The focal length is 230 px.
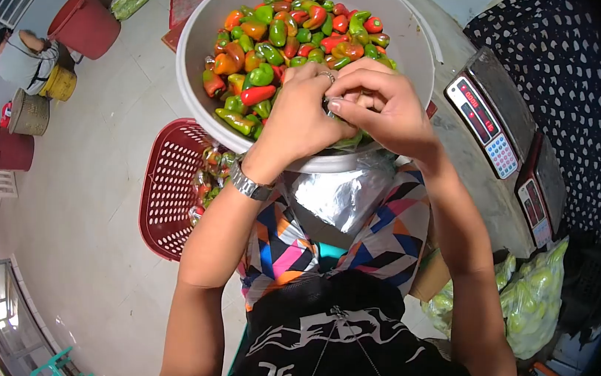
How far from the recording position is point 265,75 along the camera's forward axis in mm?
405

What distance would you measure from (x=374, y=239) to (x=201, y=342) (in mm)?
420

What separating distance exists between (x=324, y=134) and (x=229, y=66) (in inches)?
12.14

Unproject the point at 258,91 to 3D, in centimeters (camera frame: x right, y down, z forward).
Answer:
(-8.2, -19.1, 41.9)

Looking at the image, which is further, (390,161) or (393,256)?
(390,161)

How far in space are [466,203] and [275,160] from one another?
0.246 metres

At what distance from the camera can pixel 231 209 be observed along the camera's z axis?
266 millimetres

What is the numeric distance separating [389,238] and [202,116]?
460 mm

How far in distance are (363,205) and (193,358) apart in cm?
48.2

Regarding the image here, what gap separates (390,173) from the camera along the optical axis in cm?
53.5

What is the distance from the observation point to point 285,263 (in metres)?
0.467

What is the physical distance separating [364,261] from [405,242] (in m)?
0.103

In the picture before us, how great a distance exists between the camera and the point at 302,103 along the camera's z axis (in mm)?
244

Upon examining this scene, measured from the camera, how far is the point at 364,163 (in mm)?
532

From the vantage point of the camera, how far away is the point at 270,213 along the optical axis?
49.3 cm

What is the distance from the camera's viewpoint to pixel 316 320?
0.997ft

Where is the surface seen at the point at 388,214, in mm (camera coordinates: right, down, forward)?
(206, 63, 507)

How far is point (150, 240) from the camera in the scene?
596 mm

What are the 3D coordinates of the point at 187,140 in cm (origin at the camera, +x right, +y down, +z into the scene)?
(-39.7, -16.8, 72.7)
